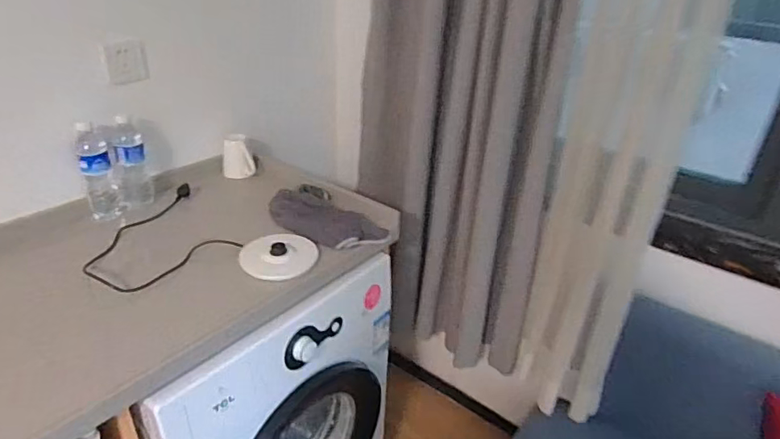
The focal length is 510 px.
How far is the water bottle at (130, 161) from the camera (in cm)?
114.0
